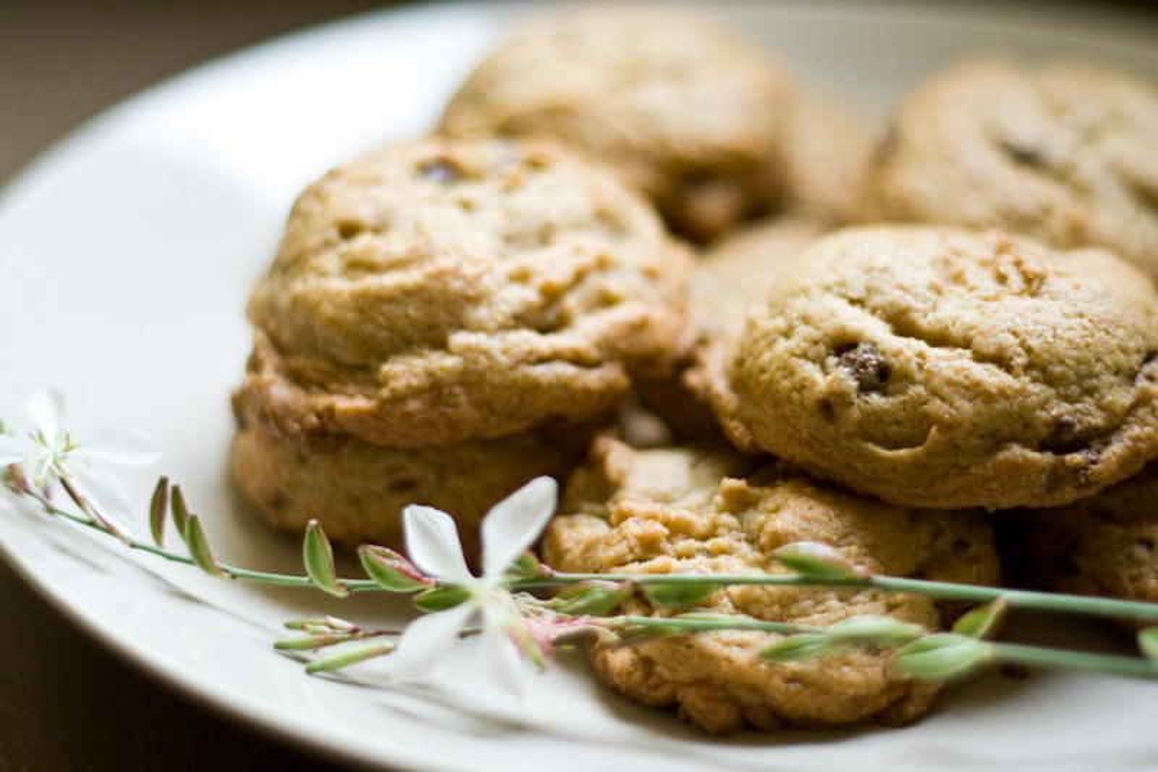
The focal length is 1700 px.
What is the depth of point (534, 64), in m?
0.344
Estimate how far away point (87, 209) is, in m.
0.339
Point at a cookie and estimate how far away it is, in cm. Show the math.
Pixel: (743, 542)
Endpoints: (547, 529), (943, 624)
Size in pixels = sqrt((943 - 547)^2 + (624 - 529)^2) = 407 px
Physical size: about 5.9 cm
Depth = focal length * physical size / size in pixels = 1700 * 5.9 / 407 = 24.6 cm
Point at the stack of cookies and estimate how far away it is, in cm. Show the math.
Pixel: (446, 333)
Endpoints: (233, 472), (641, 203)
Size in pixels = sqrt((641 - 233)^2 + (472 - 203)^2) = 489 px
Physical size: about 7.7 cm
Depth = focal length * physical size / size in pixels = 1700 * 7.7 / 489 = 26.8 cm
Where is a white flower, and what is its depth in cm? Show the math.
Pixel: (484, 590)
Endpoints: (420, 680), (533, 480)
Size in pixels = sqrt((533 - 420)^2 + (680 - 480)^2) = 230 px
Physical size: about 3.1 cm
Depth = focal length * physical size / size in pixels = 1700 * 3.1 / 230 = 22.9 cm
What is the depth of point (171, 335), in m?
0.322
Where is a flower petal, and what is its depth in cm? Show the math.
Pixel: (516, 523)
Endpoints: (482, 574), (550, 478)
Size in pixels = sqrt((550 - 482)^2 + (574 - 478)^2) = 118 px
Physical size: about 1.6 cm
Depth = focal length * physical size / size in pixels = 1700 * 1.6 / 118 = 23.1 cm
